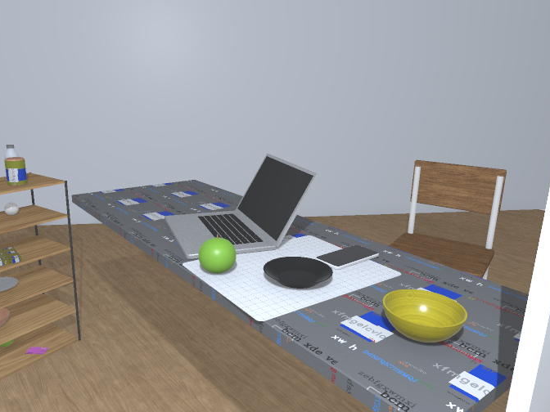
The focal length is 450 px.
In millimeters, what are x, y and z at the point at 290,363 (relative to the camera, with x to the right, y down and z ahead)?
(67, 709, 2049)

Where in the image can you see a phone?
[347,257]

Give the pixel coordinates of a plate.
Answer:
(298, 271)

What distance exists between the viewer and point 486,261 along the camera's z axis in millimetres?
2099

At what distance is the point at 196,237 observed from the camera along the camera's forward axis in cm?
117.6

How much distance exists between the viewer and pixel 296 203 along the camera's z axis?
114.6 cm

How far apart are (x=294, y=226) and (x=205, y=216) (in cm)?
26.7

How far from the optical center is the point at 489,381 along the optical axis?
2.179 ft

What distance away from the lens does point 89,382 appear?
6.087 feet

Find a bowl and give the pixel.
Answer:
(424,313)

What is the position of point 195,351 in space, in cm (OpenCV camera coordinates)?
(-37.2, 68.0, 210.1)

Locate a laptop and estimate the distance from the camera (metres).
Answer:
(253, 212), 1.323 metres

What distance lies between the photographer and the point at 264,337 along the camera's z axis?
2.250 m

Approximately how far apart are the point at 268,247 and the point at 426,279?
37.3 cm

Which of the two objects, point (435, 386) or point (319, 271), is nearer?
point (435, 386)

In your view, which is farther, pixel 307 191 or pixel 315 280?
pixel 307 191

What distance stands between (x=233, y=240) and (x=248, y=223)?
15.7 cm

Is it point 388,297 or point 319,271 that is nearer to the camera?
point 388,297

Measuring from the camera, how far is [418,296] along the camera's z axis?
83.4 cm

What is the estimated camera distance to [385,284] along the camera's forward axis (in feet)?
3.192

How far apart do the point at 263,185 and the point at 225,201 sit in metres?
0.289
